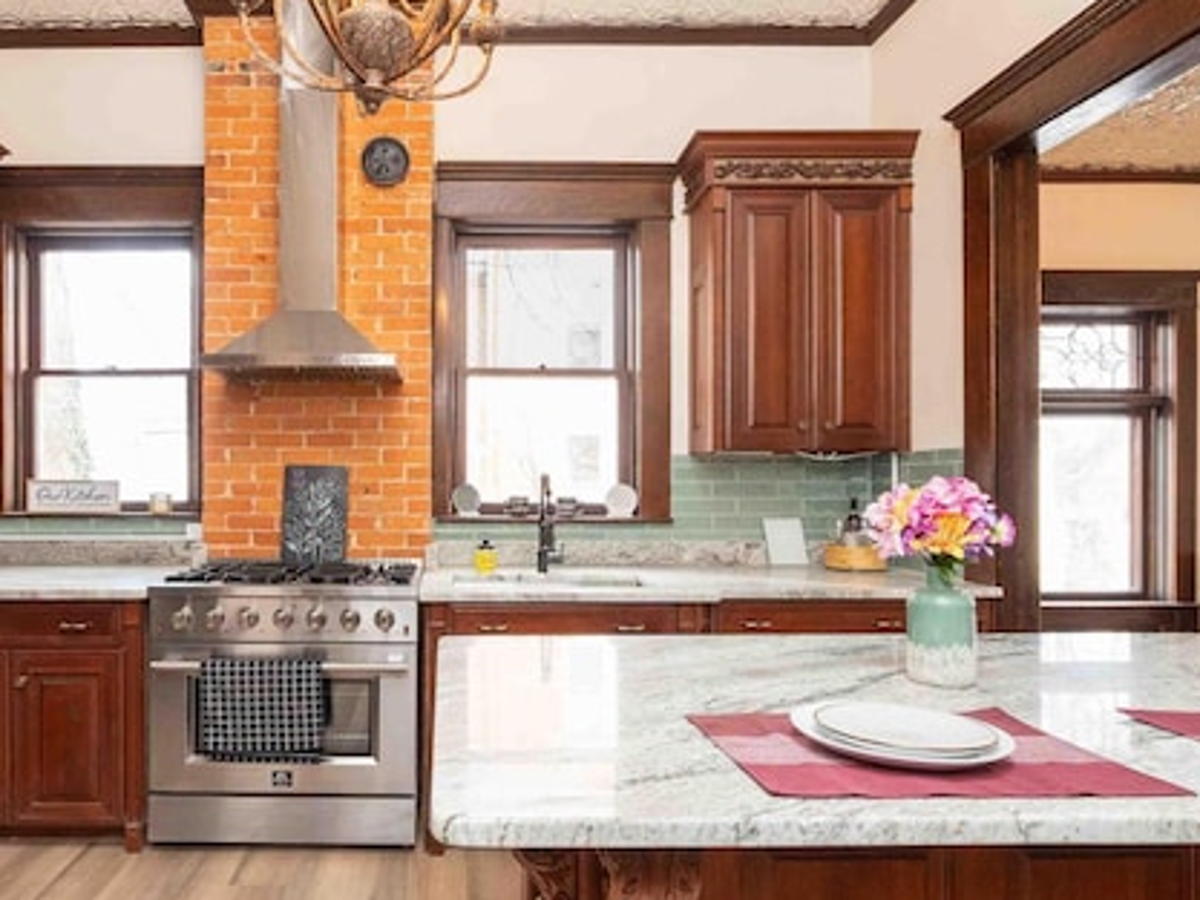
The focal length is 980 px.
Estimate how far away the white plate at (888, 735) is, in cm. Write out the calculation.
Edges: (791, 725), (1015, 747)
True size ≈ 29.5 cm
Apparent size = √((1015 − 791)² + (747 − 725)²) = 225 px
Distance from the camera = focal length × true size ÷ apparent size = 980 × 29.5 ÷ 225 = 128.5 cm
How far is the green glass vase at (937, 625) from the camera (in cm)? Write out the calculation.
Edges: (942, 564), (942, 687)
True size ≈ 21.7 cm
Apparent size = 687 − 564 = 123 px
Distance from the camera = focal length × true size ÷ apparent size = 980 × 21.7 ÷ 123 = 172.9 cm
